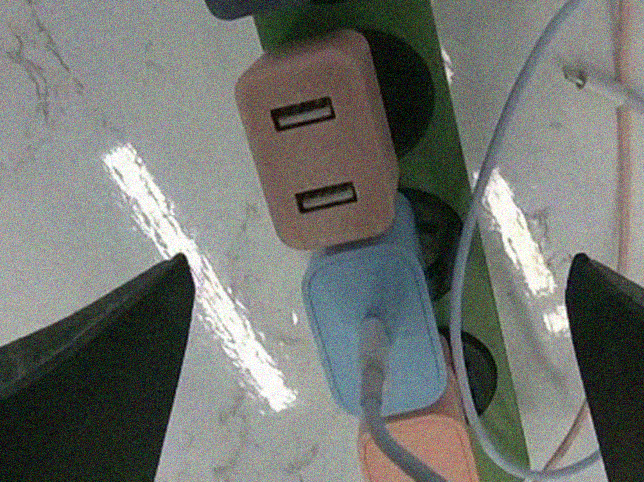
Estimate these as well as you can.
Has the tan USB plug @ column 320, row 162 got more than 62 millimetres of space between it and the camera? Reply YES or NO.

YES

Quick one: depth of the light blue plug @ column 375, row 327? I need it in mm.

approx. 156 millimetres

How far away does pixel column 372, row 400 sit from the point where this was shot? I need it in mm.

approx. 137 millimetres

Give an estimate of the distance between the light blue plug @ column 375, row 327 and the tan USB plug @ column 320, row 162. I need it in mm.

approx. 39 millimetres

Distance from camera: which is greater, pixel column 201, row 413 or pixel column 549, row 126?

pixel column 201, row 413

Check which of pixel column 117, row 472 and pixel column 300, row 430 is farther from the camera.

pixel column 300, row 430

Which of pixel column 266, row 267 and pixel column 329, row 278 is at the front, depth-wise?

pixel column 329, row 278

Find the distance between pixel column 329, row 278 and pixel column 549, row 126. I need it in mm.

approx. 101 millimetres

